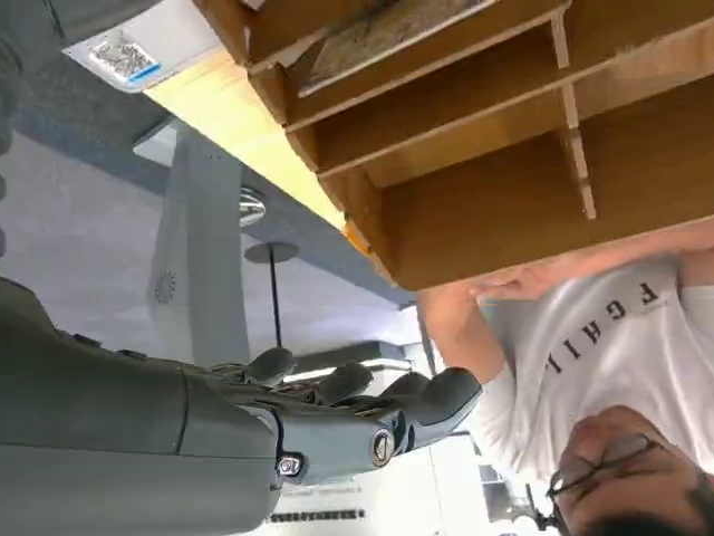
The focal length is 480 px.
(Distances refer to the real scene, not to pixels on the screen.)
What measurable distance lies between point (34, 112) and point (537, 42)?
1.49 metres

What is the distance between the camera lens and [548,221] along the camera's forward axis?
0.762 feet

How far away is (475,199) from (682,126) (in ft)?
0.30

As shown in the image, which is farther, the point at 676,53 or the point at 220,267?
the point at 220,267

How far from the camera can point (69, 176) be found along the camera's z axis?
1576mm

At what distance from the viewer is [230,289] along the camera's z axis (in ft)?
4.43

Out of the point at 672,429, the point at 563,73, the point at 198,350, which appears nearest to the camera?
the point at 563,73

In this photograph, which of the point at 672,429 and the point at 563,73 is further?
the point at 672,429

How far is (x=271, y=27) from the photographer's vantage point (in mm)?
166

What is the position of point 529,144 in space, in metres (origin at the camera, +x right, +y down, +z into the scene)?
(0.085, -0.062, 0.246)

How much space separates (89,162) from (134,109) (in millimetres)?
320

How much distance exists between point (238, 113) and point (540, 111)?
18.4 centimetres

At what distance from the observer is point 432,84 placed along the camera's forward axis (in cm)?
19.3

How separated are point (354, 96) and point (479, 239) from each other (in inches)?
4.09

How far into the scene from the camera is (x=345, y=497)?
4690 mm

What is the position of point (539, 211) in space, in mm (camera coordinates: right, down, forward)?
(86, -27, 235)

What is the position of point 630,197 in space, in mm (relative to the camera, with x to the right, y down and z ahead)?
(121, -32, 221)

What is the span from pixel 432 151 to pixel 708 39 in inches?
4.53

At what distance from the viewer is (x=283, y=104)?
185mm

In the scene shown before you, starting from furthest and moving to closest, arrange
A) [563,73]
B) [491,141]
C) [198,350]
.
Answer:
[198,350] > [491,141] > [563,73]

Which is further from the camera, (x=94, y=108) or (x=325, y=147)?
(x=94, y=108)

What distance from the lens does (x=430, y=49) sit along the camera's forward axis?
0.538ft

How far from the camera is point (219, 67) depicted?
0.896 ft
